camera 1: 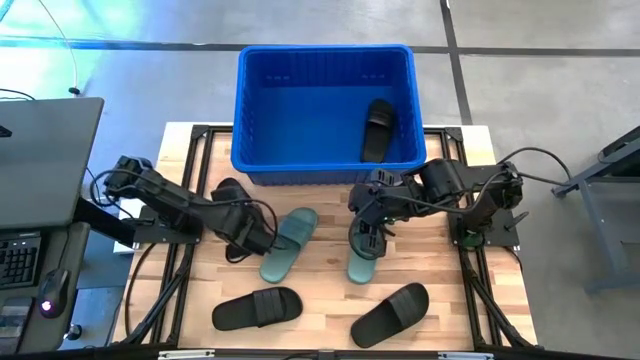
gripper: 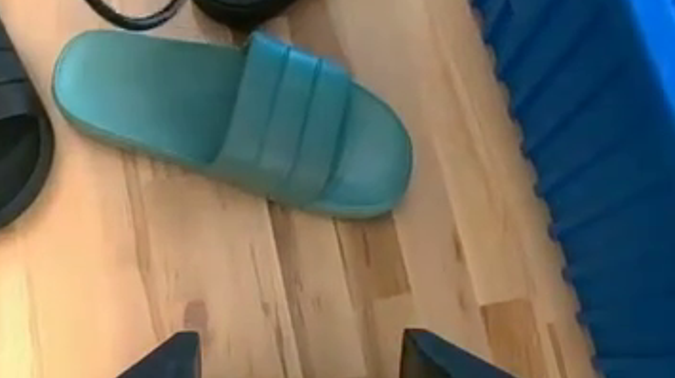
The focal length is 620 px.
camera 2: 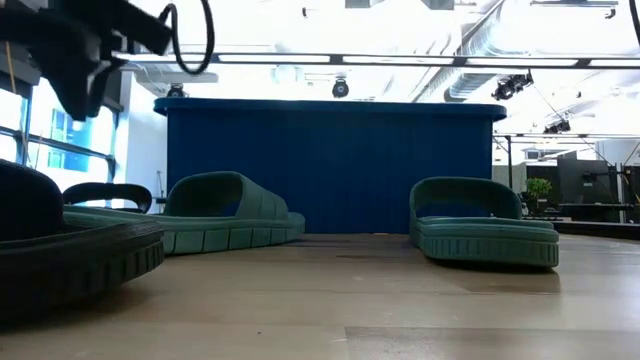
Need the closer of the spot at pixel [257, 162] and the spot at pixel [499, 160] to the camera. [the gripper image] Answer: The spot at pixel [257, 162]
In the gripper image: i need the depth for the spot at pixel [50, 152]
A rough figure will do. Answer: 0.43 meters
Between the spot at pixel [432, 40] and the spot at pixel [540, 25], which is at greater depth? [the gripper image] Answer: The spot at pixel [432, 40]
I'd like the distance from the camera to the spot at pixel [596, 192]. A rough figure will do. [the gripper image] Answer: 0.40 meters
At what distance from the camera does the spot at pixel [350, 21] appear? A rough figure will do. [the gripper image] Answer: 0.51 meters
